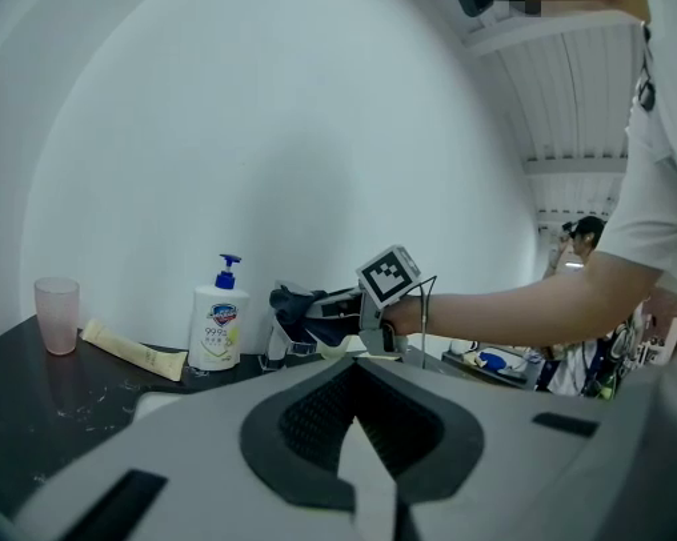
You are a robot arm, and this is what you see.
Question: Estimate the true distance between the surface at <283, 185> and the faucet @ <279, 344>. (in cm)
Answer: 32.2 centimeters

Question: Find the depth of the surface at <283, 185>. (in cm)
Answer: 40.4 centimeters

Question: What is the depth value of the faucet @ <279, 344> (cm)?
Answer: 36.5 centimeters

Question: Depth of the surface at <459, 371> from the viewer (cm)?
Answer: 52.0 centimeters

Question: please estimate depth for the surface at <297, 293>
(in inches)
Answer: 12.9 inches

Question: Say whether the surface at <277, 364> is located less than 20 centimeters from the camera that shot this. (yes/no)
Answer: No

